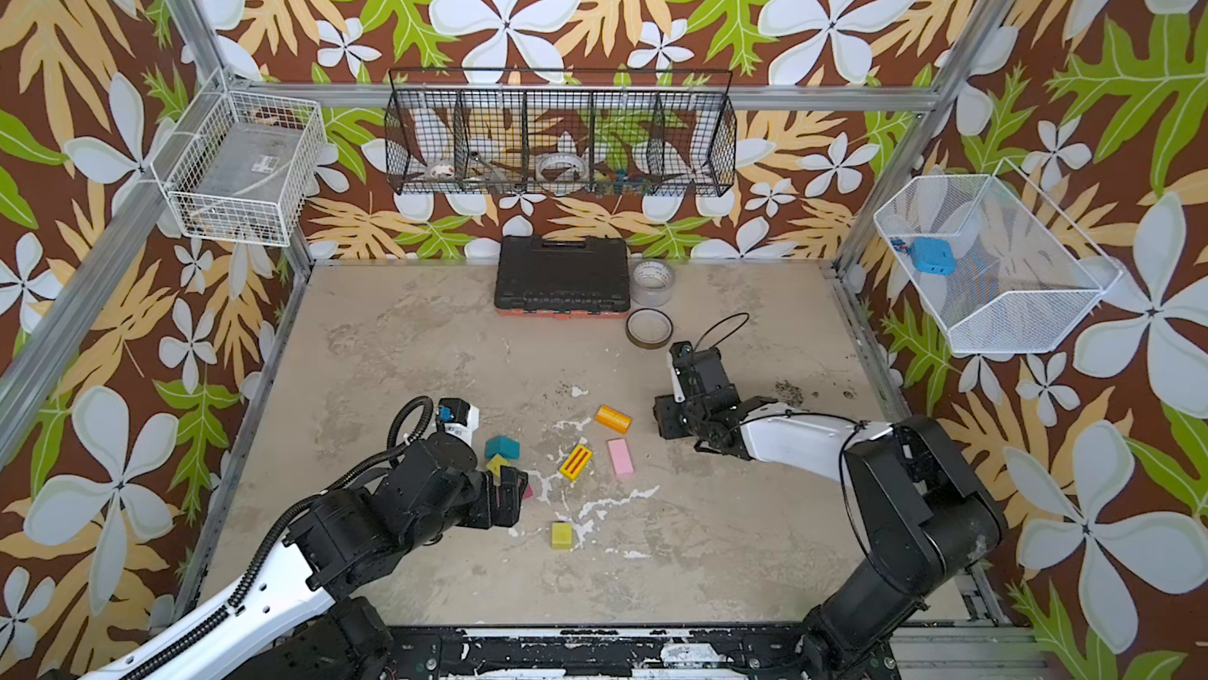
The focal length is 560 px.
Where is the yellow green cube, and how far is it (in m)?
(562, 537), 0.835 m
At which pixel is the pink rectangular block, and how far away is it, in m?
(622, 464), 0.935 m
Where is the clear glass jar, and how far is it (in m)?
(652, 282), 1.183 m
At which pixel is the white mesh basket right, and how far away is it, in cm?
(1001, 270), 82.8 cm
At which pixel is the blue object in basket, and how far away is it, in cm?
(934, 256), 87.6 cm
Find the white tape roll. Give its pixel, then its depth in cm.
(561, 168), 100.8 cm
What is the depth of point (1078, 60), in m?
0.715
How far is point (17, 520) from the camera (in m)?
0.578
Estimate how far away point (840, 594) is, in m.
0.618
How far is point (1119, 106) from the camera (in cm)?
65.8
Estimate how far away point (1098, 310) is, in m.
0.679
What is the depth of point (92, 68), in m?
0.678
